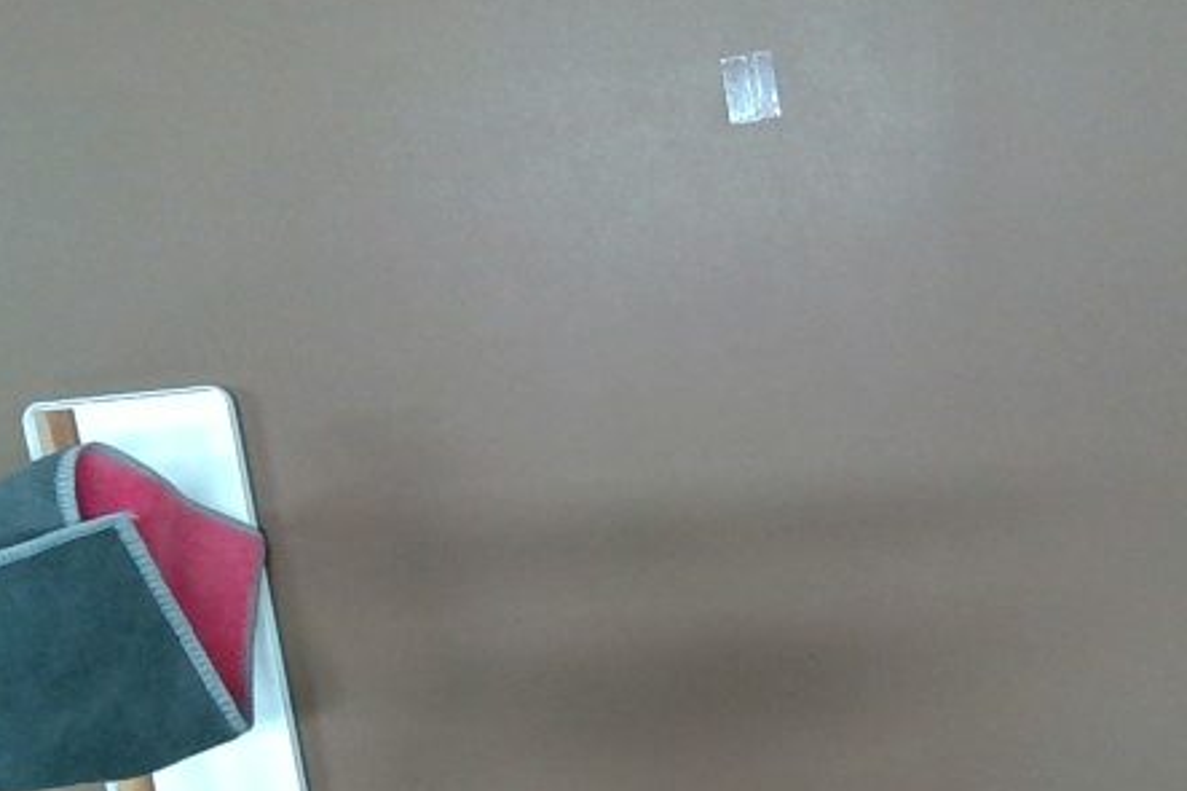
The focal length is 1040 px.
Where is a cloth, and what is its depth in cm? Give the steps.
Pixel: (71, 607)
Edge pixels: (29, 466), (150, 770)
Span in pixels = sqrt((150 - 29)**2 + (770 - 466)**2) = 327 px
True span ~ 13.9 cm
Depth = focal length * true span / span in pixels = 1040 * 13.9 / 327 = 44.2 cm
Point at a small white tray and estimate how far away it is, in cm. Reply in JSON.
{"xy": [237, 786], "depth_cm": 56.4}
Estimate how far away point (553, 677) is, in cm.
55.4
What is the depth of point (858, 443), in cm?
52.5
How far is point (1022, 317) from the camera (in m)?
0.510
